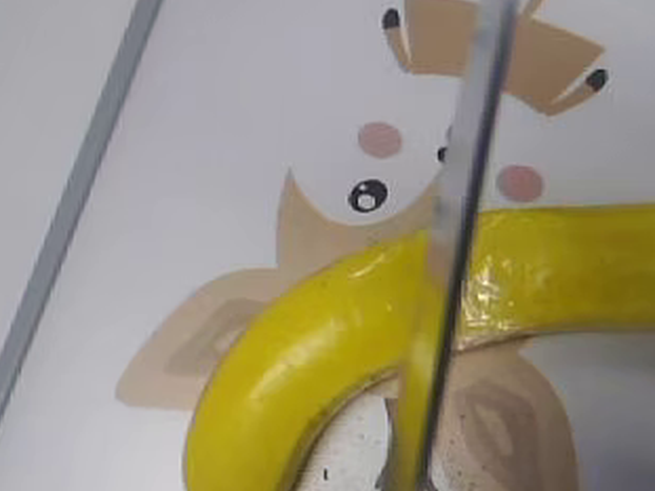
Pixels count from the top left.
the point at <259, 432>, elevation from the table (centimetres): 3.5
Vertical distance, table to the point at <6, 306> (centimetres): 0.0
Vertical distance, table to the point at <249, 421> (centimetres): 3.6
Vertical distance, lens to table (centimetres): 29.9
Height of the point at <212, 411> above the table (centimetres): 3.4
